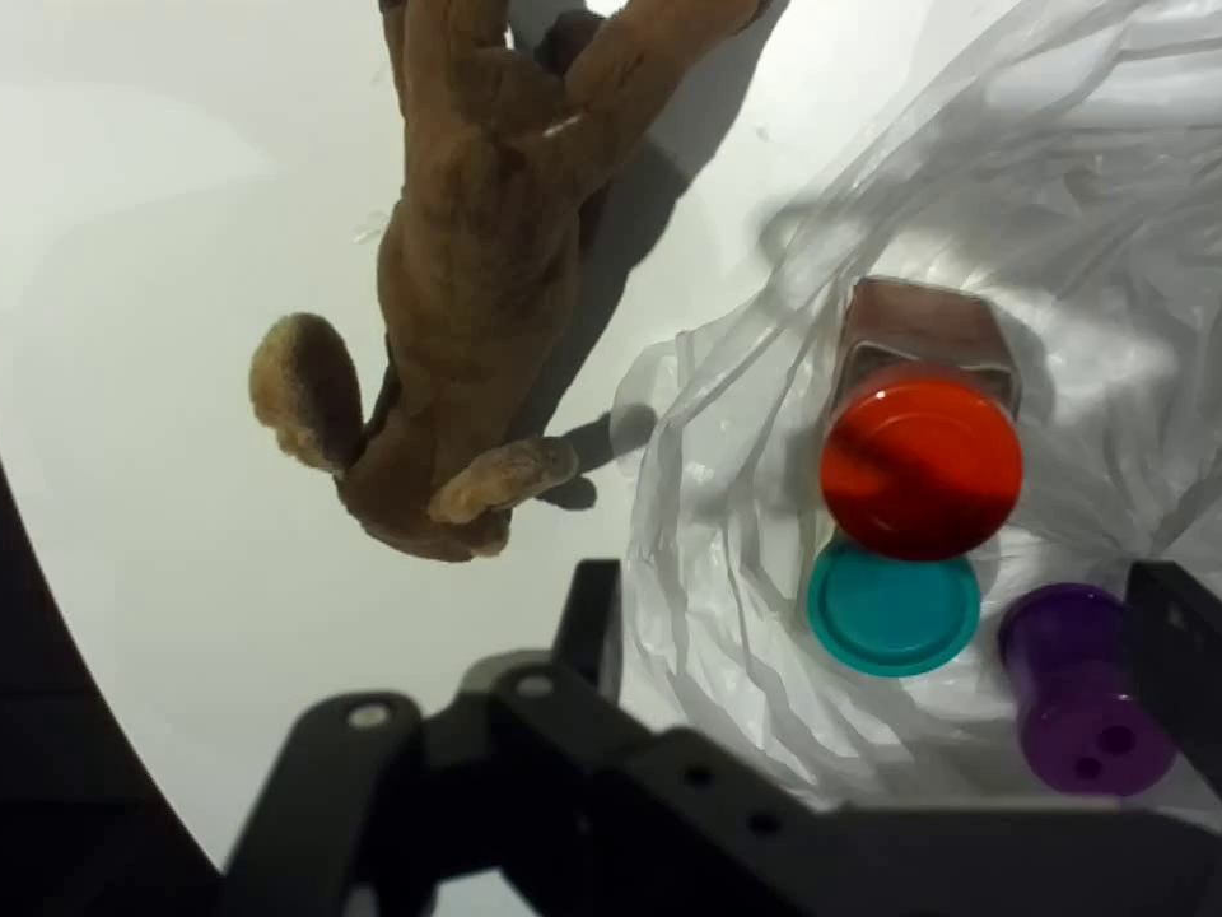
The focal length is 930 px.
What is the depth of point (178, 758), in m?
0.45
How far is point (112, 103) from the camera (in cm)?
32.5
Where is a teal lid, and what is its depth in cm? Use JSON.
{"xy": [890, 606], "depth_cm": 28.2}
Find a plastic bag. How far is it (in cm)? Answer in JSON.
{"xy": [1200, 173], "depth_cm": 26.2}
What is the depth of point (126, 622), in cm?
41.9
